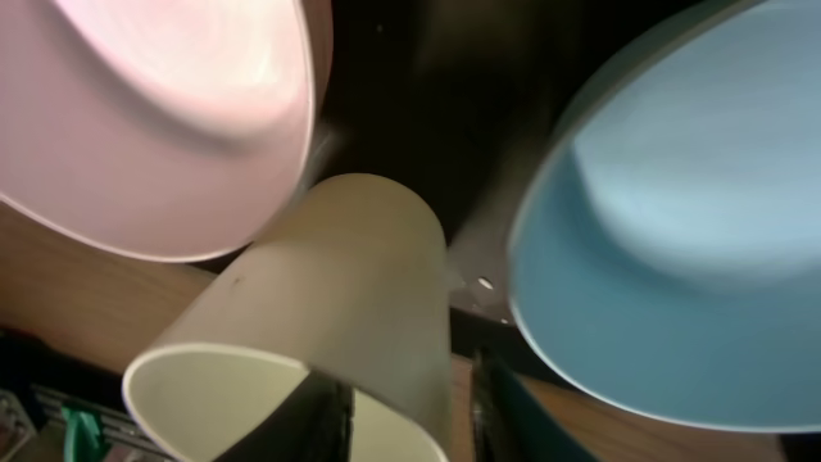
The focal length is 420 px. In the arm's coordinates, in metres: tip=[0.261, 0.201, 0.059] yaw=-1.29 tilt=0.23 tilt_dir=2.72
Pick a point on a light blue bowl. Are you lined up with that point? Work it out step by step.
Light blue bowl: at (699, 358)
Where the gripper would land: (423, 284)
Gap right in the image ≈ 0.088 m
Gap up in the image ≈ -0.025 m
Image right, in the arm's axes = (cos(yaw), sin(yaw)) = (cos(-1.29), sin(-1.29)) = (0.277, -0.961)
Image up, in the arm's axes = (-sin(yaw), cos(yaw)) = (0.961, 0.277)
Move = gap right · image right + gap up · image up = 0.088 · (0.277, -0.961) + (-0.025) · (0.961, 0.277) = (0.000, -0.091) m
Target = tip + move = (0.261, 0.201) + (0.000, -0.091) = (0.261, 0.110) m
Distance to move = √(0.000² + (-0.091)²) = 0.091 m
Lined up (within 0.02 m)? 0.091 ≥ 0.02, so no
